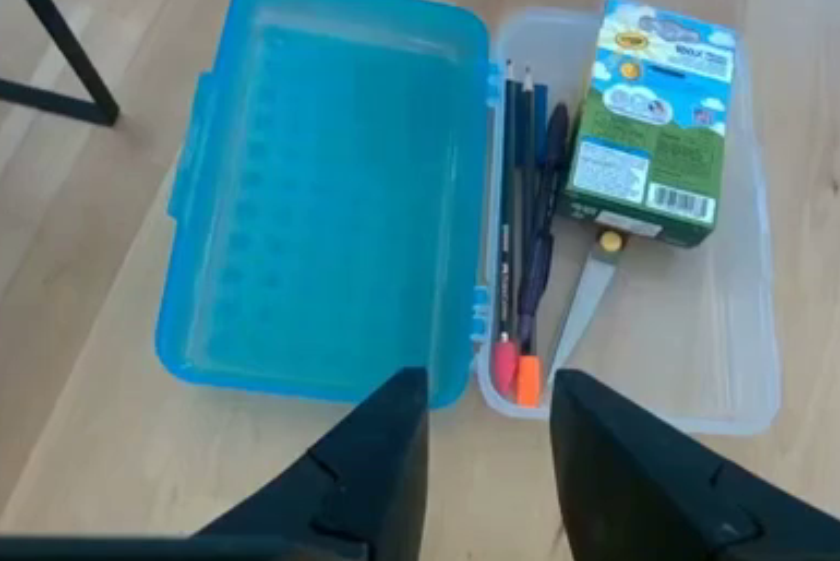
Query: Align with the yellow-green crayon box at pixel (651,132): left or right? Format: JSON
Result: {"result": "right"}
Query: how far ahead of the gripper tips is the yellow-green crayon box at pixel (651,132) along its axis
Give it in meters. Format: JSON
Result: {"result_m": 0.252}
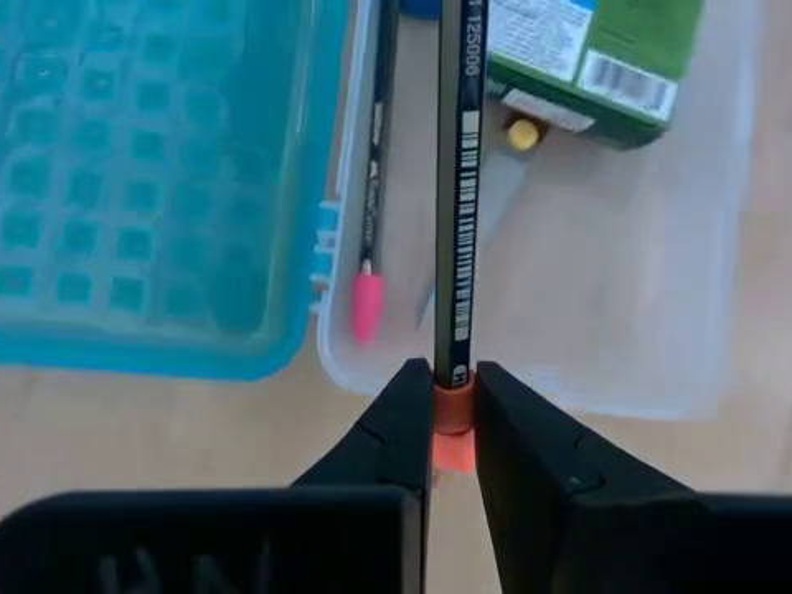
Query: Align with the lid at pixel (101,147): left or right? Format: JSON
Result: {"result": "left"}
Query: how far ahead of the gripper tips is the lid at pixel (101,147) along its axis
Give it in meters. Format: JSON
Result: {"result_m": 0.088}
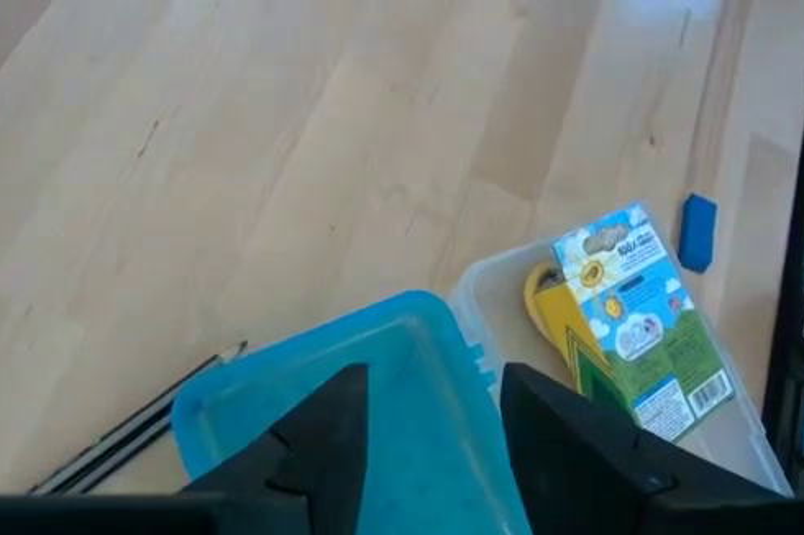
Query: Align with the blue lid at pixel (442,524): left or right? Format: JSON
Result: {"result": "right"}
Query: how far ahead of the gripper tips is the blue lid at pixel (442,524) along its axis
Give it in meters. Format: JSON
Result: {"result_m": 0.113}
